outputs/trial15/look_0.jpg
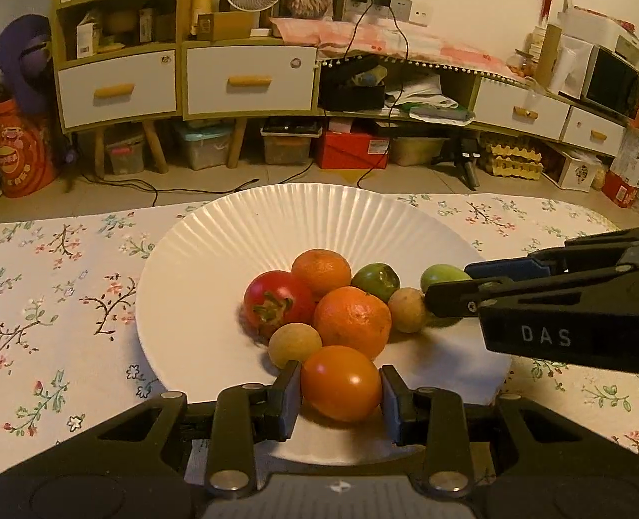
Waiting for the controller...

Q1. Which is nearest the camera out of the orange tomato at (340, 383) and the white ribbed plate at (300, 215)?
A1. orange tomato

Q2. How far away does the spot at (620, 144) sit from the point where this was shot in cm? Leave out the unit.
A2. 129.8

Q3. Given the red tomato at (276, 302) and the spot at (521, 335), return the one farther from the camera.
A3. red tomato at (276, 302)

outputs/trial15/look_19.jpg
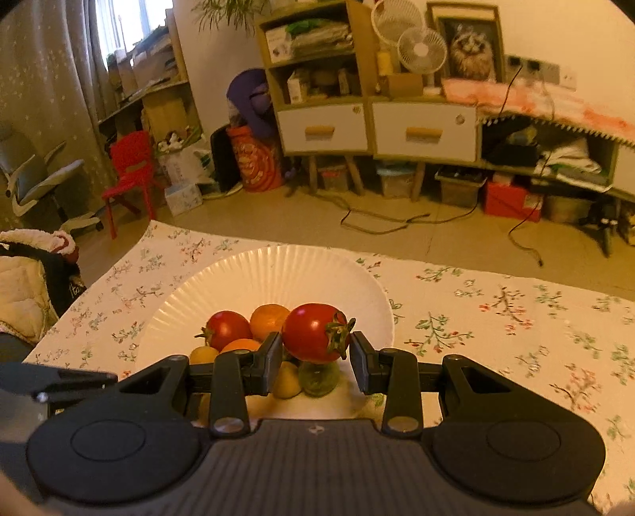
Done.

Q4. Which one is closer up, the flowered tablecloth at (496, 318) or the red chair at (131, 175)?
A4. flowered tablecloth

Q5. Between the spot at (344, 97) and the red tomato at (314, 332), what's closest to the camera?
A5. red tomato at (314, 332)

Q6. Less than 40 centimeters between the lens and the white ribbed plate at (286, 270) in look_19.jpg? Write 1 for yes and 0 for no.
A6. 1

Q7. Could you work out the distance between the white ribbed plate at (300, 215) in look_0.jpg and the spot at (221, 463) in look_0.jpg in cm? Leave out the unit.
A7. 21.9

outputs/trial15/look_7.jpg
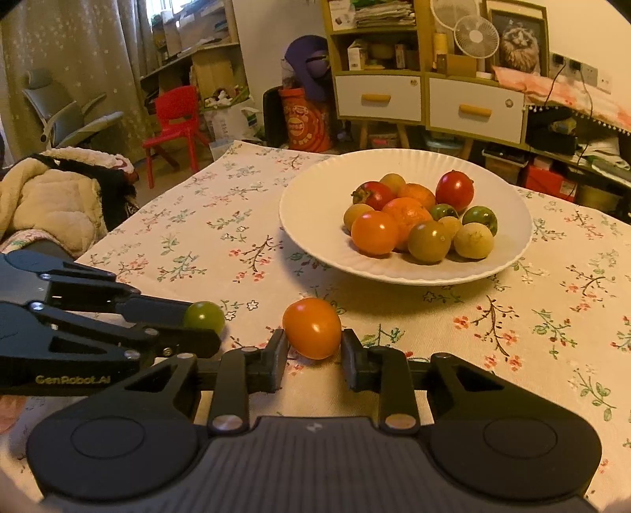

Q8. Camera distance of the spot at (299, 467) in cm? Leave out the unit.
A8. 4.4

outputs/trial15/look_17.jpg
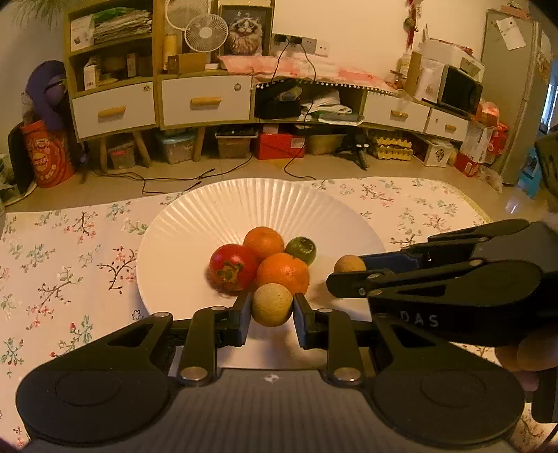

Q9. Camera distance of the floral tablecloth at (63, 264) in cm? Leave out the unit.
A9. 21.5

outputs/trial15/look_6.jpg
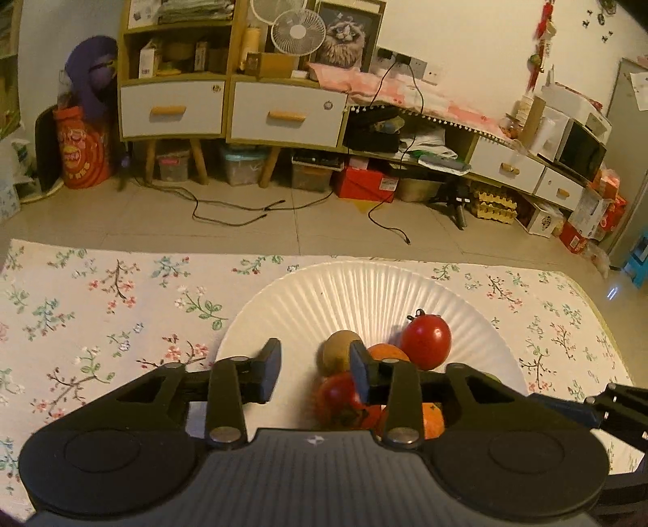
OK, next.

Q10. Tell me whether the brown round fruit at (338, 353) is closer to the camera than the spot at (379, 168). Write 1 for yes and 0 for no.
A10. 1

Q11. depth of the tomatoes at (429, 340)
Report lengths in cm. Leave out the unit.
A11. 18.7

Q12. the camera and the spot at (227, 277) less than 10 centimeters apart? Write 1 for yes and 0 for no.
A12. 0

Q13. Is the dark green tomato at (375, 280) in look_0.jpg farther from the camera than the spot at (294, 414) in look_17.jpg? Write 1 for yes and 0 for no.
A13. 1

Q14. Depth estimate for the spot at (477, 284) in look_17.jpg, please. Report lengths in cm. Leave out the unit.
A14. 8.1

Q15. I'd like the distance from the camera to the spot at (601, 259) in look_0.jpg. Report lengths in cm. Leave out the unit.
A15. 14.4

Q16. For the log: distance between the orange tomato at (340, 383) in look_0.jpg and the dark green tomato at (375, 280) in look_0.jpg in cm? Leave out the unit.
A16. 9.0

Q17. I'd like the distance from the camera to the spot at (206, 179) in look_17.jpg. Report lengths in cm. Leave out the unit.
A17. 99.8

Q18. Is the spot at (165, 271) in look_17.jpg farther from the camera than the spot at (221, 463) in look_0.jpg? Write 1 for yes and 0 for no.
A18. 1

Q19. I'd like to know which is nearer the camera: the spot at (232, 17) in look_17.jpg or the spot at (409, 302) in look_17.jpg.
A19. spot at (409, 302) in look_17.jpg

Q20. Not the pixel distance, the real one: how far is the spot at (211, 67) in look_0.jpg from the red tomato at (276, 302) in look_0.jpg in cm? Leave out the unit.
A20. 94.9

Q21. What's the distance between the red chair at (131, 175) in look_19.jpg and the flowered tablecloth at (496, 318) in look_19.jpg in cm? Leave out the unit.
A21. 175.9

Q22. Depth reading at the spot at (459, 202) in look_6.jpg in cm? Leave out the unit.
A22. 111.4

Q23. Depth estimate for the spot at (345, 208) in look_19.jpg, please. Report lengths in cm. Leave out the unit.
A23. 113.1

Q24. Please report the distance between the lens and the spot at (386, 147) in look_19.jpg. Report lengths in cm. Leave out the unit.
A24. 97.9

